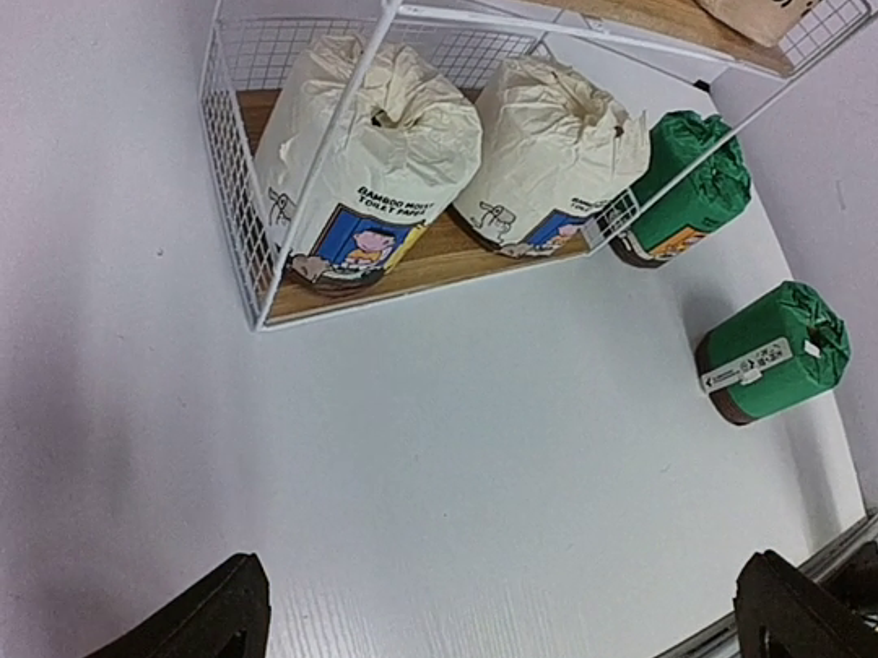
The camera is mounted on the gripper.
Operator: To place the bottom board at pixel (446, 257) at the green roll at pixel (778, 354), which direction across the image would it travel, left or right?
Robot: right
Operator: Is advancing the gripper 10cm enough to take its fingertips past the green roll? Write 1 for yes and 0 for no.
Robot: 0
